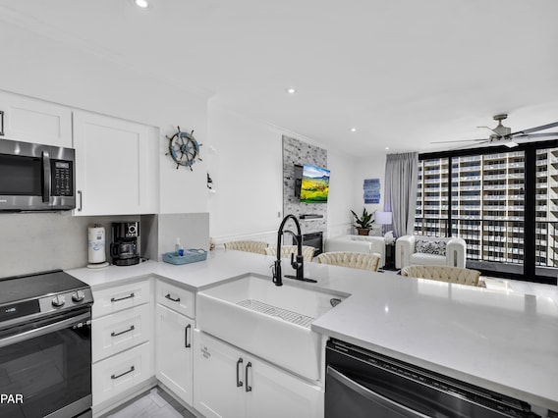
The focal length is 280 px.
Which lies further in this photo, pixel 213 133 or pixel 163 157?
pixel 213 133

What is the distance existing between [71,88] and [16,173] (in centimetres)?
66

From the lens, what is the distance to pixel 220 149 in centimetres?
339

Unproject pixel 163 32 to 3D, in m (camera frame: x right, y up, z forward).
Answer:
(-0.77, 1.17, 1.84)

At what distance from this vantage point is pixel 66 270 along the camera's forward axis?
2.04m

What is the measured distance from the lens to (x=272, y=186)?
4289 mm

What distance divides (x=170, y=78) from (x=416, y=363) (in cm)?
263

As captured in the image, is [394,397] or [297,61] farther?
[297,61]

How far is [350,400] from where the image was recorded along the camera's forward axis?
1042mm

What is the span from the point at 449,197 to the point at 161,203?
610 cm

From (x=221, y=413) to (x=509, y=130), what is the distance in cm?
465

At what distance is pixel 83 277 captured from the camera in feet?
6.16

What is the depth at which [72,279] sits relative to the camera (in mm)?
1804

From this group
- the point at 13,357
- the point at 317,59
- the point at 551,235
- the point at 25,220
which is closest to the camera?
the point at 13,357

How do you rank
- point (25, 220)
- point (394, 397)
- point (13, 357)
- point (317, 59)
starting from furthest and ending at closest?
point (317, 59) > point (25, 220) > point (13, 357) > point (394, 397)

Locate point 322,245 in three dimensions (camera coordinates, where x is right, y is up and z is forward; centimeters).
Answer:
(86, -74, 571)

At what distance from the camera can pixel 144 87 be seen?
89.4 inches

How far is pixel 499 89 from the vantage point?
2.91 m

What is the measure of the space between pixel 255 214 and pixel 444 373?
3.23 metres

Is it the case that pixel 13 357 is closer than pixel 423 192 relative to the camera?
Yes

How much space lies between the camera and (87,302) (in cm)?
161

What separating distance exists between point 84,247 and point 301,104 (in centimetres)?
260

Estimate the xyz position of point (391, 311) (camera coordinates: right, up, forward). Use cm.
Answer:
(52, -48, 133)
